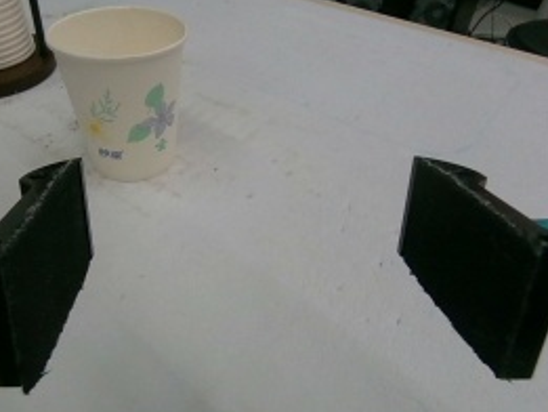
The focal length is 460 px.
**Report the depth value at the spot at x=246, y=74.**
approx. 37.9 cm

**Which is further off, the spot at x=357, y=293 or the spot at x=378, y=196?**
the spot at x=378, y=196

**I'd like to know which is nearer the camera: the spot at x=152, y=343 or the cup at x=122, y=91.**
the spot at x=152, y=343

